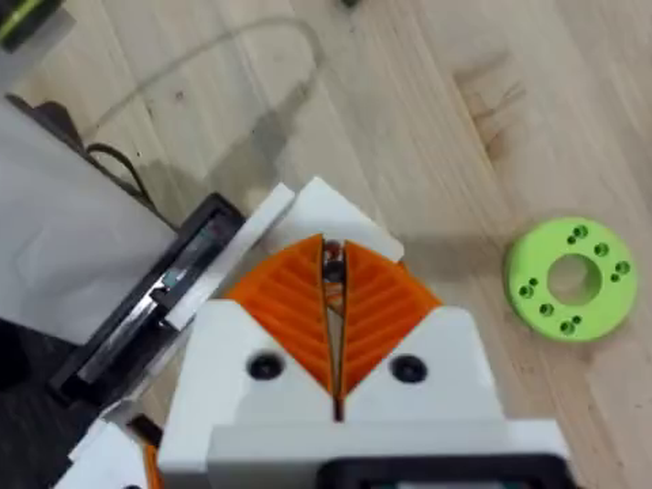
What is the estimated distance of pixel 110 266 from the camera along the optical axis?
0.17 m

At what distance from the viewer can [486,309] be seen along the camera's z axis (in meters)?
0.37

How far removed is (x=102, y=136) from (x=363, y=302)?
325 millimetres

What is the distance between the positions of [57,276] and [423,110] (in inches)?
11.46

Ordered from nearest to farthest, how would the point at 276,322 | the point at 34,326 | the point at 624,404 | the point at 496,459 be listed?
the point at 496,459 < the point at 276,322 < the point at 34,326 < the point at 624,404

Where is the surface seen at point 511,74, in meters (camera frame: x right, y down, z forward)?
(0.139, -0.128, 0.372)

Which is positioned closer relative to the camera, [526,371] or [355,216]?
[355,216]

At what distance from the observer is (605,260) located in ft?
1.14

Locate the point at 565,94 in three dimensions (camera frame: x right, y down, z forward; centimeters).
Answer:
(17.9, -11.2, 37.0)

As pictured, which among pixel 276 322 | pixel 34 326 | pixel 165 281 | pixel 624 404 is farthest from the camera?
pixel 624 404

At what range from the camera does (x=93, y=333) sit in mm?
183

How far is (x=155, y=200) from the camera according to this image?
1.272 feet

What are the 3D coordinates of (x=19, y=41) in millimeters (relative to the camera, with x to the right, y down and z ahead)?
(-70, -46, 111)

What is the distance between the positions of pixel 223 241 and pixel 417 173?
0.711ft

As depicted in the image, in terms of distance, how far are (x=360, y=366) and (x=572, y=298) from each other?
0.979 ft

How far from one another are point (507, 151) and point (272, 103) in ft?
0.60

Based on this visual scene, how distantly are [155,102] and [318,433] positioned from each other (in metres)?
0.35

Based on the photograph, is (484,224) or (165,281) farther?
(484,224)

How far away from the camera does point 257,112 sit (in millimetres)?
383

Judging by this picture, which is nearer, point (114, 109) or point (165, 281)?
point (165, 281)

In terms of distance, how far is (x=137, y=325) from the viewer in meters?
0.19

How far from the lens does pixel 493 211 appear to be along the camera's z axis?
373mm

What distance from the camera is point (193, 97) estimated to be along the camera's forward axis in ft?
1.26
